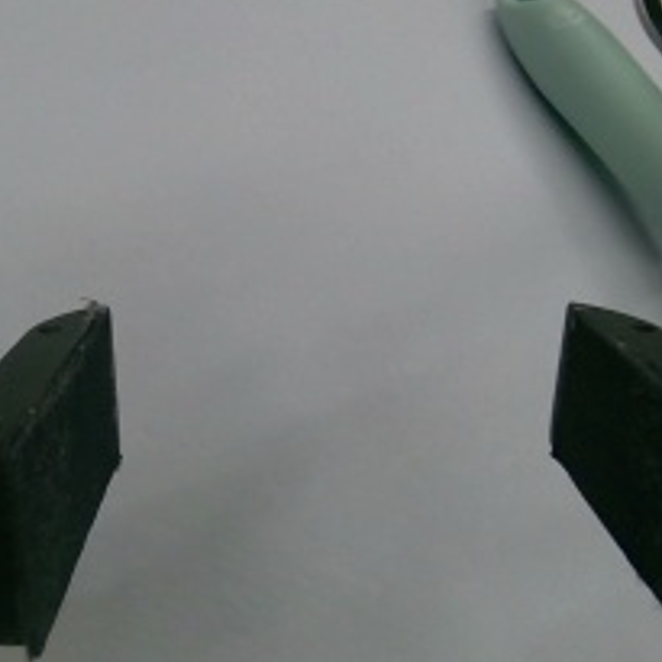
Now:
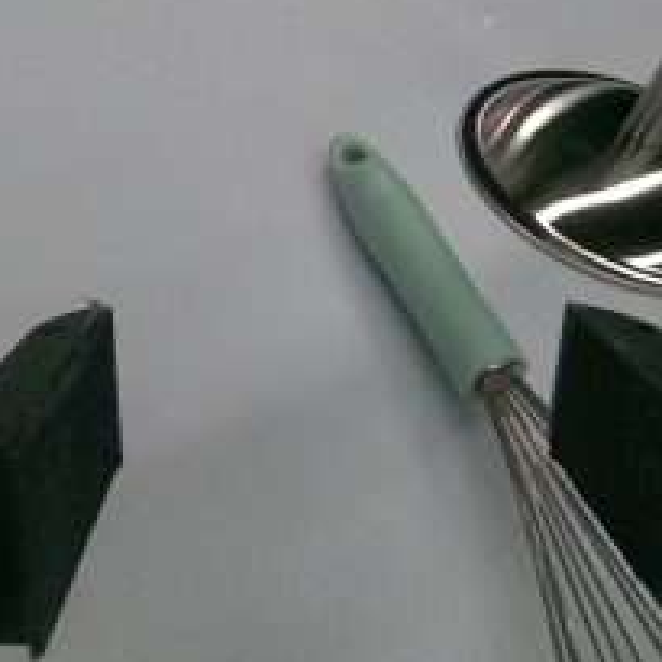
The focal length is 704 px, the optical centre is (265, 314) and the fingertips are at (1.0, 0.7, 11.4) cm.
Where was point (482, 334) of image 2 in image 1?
out of view
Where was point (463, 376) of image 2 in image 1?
out of view
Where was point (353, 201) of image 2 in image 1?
[526, 41]
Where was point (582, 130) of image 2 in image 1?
out of view
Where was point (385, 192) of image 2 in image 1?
[571, 25]
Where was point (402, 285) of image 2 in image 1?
[593, 127]
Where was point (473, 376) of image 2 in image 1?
out of view
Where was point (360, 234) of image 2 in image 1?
[533, 78]
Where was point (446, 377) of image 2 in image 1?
[646, 234]
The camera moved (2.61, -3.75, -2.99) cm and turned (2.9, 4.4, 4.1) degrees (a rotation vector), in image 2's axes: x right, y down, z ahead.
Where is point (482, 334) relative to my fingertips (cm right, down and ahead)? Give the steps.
In image 1: out of view, so can't triangulate
Depth ≈ 20.6 cm
Right of the camera = (x - centre x) · depth / focal length = (482 - 265) · 20.6 / 704 = 6.3 cm
Down from the camera = (y - centre y) · depth / focal length = (334 - 314) · 20.6 / 704 = 0.6 cm
Offset = (right, down, depth) - fingertips = (6.3, 0.6, 20.6) - (1.0, 0.7, 11.4) = (5.3, -0.1, 9.2) cm
Is that point where the fingertips would close? no
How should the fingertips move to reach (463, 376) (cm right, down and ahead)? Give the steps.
In image 1: out of view, so can't triangulate
Depth ≈ 20.5 cm
Right of the camera = (x - centre x) · depth / focal length = (463 - 265) · 20.5 / 704 = 5.8 cm
Down from the camera = (y - centre y) · depth / focal length = (376 - 314) · 20.5 / 704 = 1.8 cm
Offset = (right, down, depth) - fingertips = (5.8, 1.8, 20.5) - (1.0, 0.7, 11.4) = (4.8, 1.1, 9.1) cm
Is that point where the fingertips would close? no
